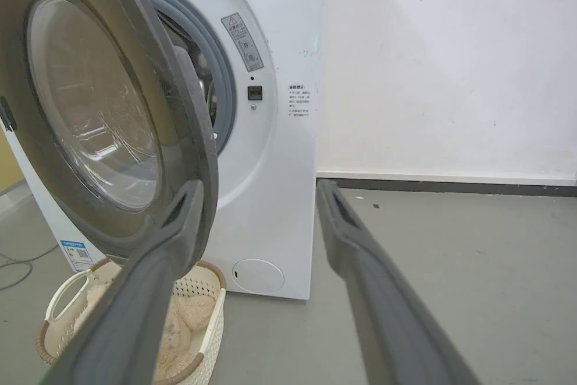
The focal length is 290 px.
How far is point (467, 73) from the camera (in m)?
0.804
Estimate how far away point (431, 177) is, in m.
0.970
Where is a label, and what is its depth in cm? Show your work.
Pixel: (234, 23)
Edge pixels: (229, 15), (257, 68)
Size in pixels = √((257 − 229)² + (68 − 15)²) = 60 px
Real size ≈ 8.1 cm
Depth = focal length × real size / size in pixels = 290 × 8.1 / 60 = 39.1 cm
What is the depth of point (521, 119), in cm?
83.7
